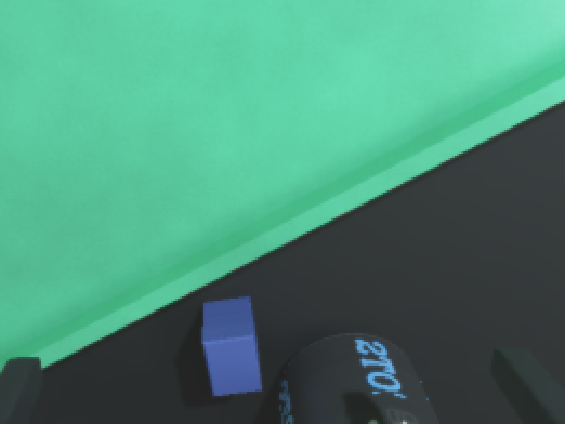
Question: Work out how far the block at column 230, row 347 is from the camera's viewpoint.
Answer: 7.4 inches.

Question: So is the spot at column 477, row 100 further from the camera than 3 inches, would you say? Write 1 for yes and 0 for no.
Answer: 1

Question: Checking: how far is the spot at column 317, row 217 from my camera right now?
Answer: 7.2 inches.

